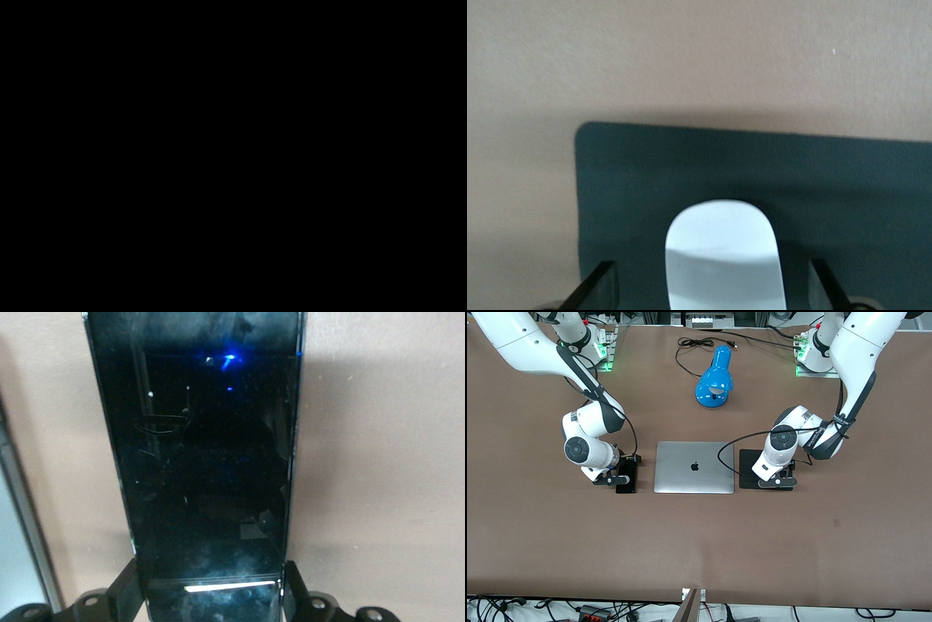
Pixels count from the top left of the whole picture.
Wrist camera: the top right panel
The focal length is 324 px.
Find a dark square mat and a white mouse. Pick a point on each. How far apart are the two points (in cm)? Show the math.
Dark square mat: pixel (883, 191), depth ≈ 16.0 cm
White mouse: pixel (725, 274), depth ≈ 15.7 cm
Difference across the image ≈ 8.8 cm
Depth difference = 16.0 - 15.7 = 0.3 cm
Straight-line distance = sqrt(difference across the image^2 + depth difference^2) = sqrt(8.8^2 + 0.3^2) = 8.8 cm
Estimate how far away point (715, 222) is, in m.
0.159
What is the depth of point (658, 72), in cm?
16.5
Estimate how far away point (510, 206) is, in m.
0.190
